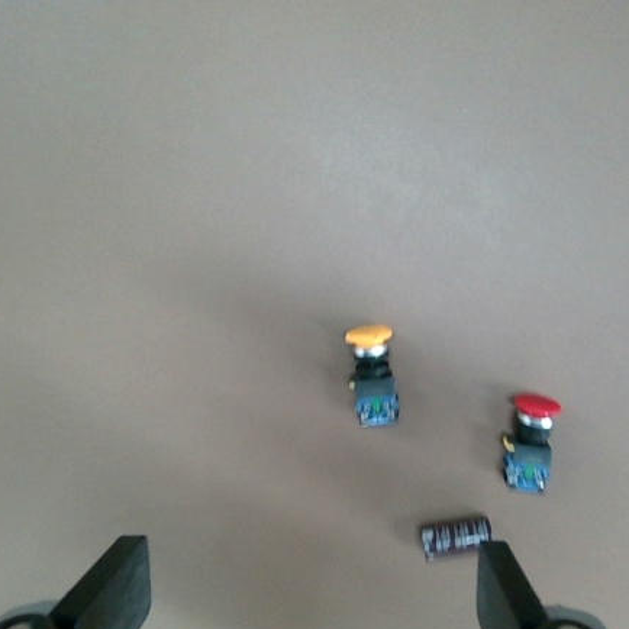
How far do I shift left or right to line up with the cylinder at x=457, y=538 in cm? No need to be exact. Use signs: + is right.

10

Compute the lateral displacement of the red button at x=532, y=442 from the center of the fingertips. In cm, please. No need to be exact. Use signs: + is right.

16

How far should I advance the hand so its fingertips are level with the red button at x=532, y=442 in cm? No need to be exact.

30

